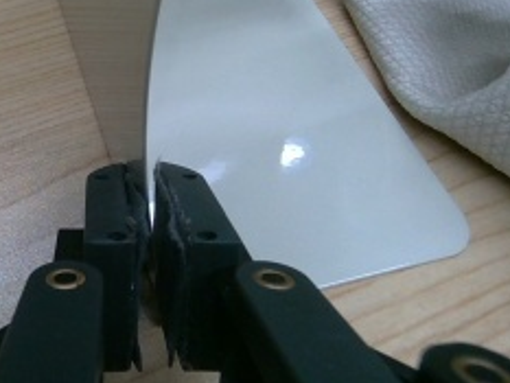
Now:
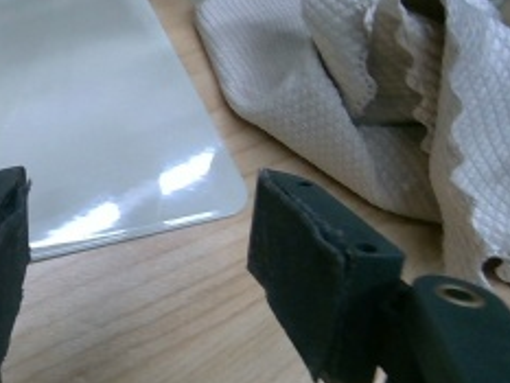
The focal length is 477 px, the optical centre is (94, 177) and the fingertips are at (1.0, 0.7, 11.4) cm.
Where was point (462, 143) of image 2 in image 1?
out of view
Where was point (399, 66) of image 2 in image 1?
out of view
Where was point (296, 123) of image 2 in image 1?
out of view
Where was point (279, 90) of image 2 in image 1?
[499, 87]
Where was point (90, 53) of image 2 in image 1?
[230, 38]
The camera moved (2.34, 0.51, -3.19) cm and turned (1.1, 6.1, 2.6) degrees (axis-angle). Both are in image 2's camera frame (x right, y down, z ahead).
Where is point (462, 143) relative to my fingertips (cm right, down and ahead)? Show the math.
Match in image 1: out of view, so can't triangulate
Depth by eye ≈ 13.1 cm
Right of the camera = (x − centre x) × depth / focal length = (462 − 94) × 13.1 / 477 = 10.1 cm
Down from the camera = (y − centre y) × depth / focal length = (143 − 177) × 13.1 / 477 = -0.9 cm
From the fingertips = (right, down, depth) − fingertips = (10.1, -0.9, 13.1) − (1.0, 0.7, 11.4) = (9.1, -1.6, 1.7) cm
Would the fingertips close on that exact spot? no
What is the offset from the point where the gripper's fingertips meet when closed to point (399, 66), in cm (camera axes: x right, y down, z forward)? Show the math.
Match in image 1: out of view, so can't triangulate
Depth by eye ≈ 15.0 cm
Right of the camera = (x − centre x) × depth / focal length = (399 − 94) × 15.0 / 477 = 9.6 cm
Down from the camera = (y − centre y) × depth / focal length = (66 − 177) × 15.0 / 477 = -3.5 cm
From the fingertips = (right, down, depth) − fingertips = (9.6, -3.5, 15.0) − (1.0, 0.7, 11.4) = (8.6, -4.2, 3.6) cm
Would the fingertips close on that exact spot? no
